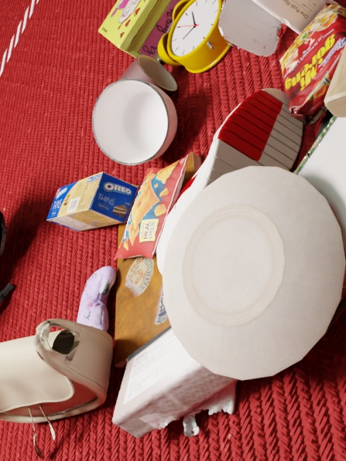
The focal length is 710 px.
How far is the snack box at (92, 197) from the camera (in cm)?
99.6
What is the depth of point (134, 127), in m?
0.93
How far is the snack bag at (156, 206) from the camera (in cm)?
87.1
